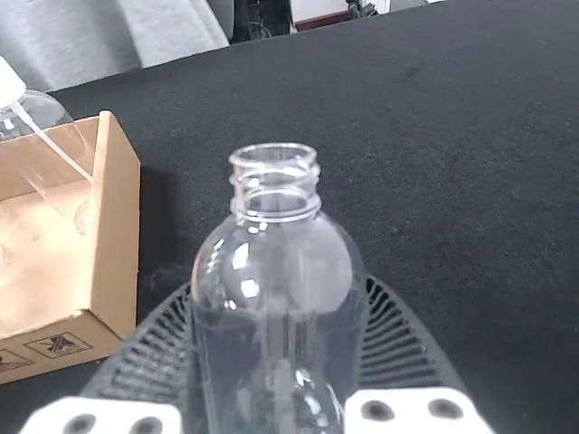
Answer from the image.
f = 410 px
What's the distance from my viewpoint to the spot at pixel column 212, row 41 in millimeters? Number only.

417

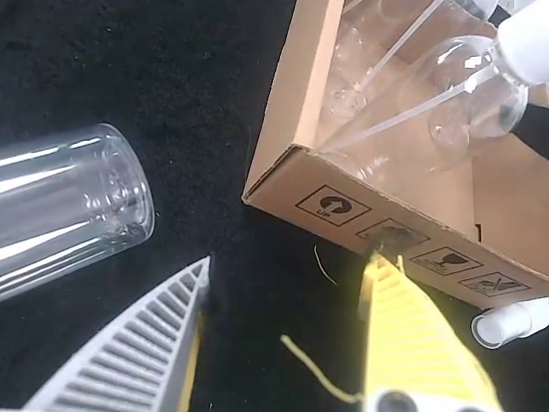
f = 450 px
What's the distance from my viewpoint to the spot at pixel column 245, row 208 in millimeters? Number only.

205

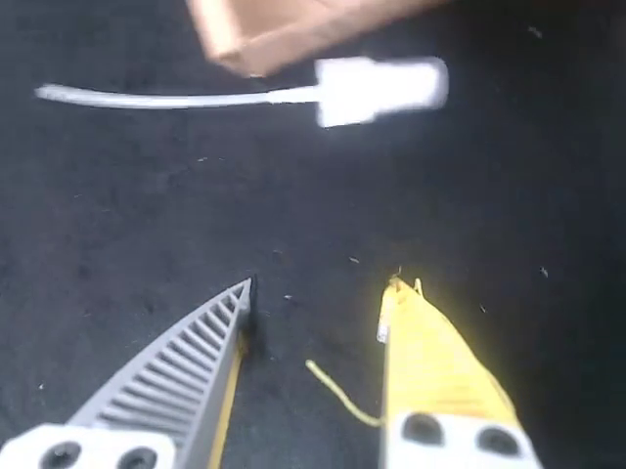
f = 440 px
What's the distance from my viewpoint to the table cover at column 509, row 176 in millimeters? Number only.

176

